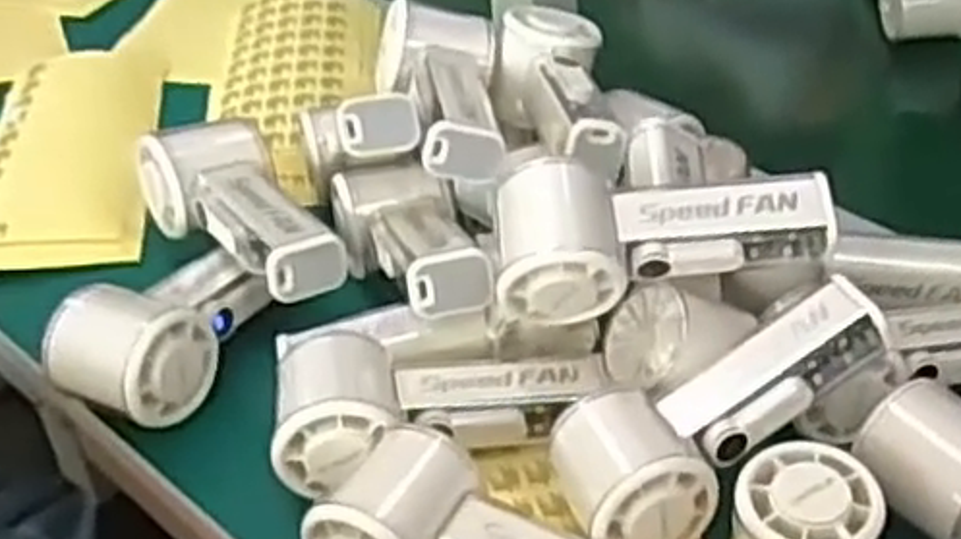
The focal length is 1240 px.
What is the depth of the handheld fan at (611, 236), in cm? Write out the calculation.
Edges: (491, 236), (837, 236)
True size ≈ 15.8 cm
Size in pixels = 837 - 491 = 346 px
Distance from the camera = focal length · true size / size in pixels = 1240 · 15.8 / 346 = 56.6 cm
